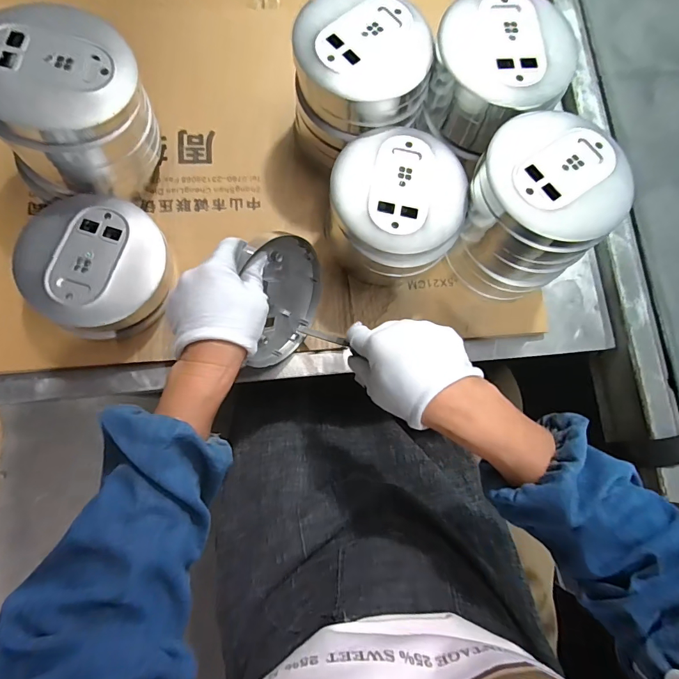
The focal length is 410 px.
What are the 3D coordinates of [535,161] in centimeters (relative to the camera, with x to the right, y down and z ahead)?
(17.0, -15.5, 35.4)

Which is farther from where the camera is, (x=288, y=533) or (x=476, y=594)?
(x=288, y=533)

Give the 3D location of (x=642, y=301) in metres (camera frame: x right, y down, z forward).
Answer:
(0.358, -0.045, 0.482)

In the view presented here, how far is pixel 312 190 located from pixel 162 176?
0.566 feet

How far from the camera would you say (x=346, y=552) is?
400 millimetres

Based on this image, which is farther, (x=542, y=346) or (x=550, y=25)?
(x=542, y=346)

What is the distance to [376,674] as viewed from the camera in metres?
0.239

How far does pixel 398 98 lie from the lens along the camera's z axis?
0.392 m

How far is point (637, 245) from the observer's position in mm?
497

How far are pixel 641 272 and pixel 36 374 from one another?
690 millimetres

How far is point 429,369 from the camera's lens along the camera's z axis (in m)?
0.309

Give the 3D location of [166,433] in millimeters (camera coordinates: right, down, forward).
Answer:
(-117, 64, 275)

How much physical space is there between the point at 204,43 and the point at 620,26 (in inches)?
21.96

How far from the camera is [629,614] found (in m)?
0.255

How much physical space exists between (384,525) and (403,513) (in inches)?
0.97

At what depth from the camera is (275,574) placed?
0.396 meters

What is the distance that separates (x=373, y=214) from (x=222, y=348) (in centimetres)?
18.4

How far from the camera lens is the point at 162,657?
0.811 ft

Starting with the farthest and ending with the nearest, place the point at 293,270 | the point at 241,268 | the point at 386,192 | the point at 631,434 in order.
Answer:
the point at 631,434, the point at 293,270, the point at 386,192, the point at 241,268

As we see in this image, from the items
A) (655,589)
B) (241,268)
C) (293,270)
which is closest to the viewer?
(655,589)

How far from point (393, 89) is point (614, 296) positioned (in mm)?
350

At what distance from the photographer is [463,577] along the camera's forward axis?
1.262 feet

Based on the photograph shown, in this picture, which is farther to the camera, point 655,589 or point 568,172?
point 568,172
